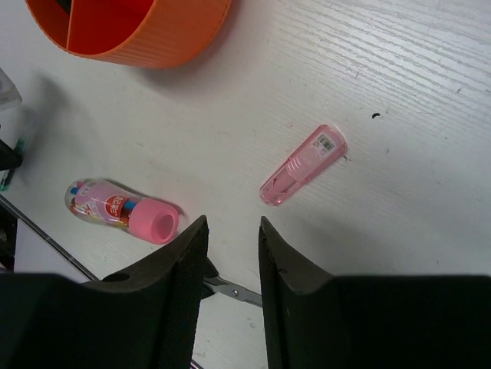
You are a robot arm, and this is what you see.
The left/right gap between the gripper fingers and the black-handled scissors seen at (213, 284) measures 28mm left.
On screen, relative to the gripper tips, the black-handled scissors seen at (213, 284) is lower.
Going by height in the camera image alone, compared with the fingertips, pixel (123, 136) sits higher.
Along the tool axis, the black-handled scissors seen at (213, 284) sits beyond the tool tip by 40mm.
